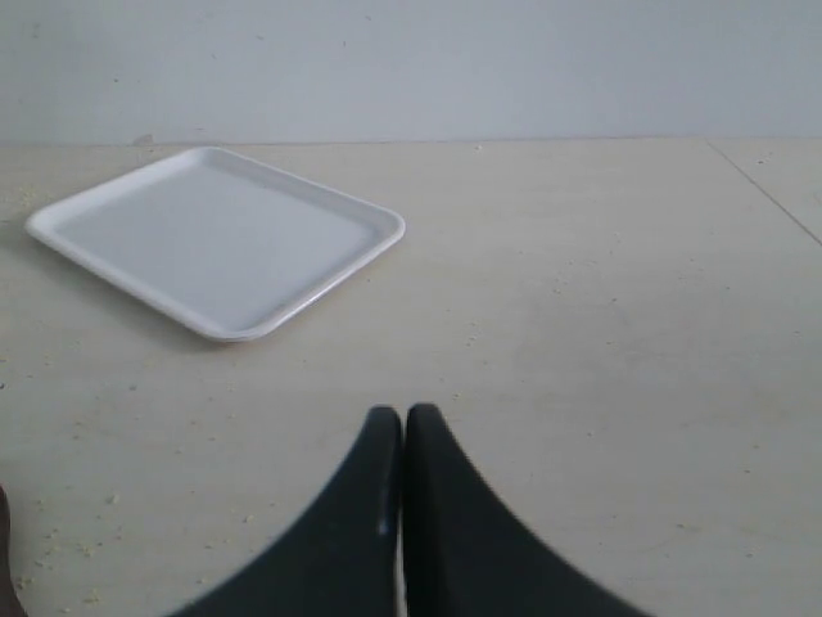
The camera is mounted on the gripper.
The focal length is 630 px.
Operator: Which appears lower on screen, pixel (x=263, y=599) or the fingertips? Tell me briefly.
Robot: In the shot, pixel (x=263, y=599) appears lower than the fingertips.
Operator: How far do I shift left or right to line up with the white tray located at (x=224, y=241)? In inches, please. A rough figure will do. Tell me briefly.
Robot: For the white tray located at (x=224, y=241): 6in left.
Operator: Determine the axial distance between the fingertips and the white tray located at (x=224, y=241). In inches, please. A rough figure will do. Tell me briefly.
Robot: Approx. 15in.
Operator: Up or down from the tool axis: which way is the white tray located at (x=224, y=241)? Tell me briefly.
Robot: The gripper should go down.
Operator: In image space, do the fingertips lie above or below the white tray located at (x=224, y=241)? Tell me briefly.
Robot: In the photo, the fingertips are below the white tray located at (x=224, y=241).
